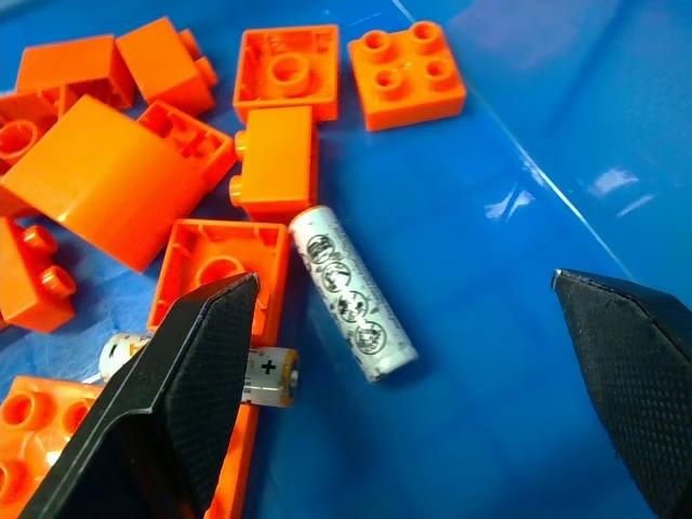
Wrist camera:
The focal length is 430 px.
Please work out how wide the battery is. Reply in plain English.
Close to 1.5 cm.
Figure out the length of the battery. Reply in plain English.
Looks like 5.0 cm.
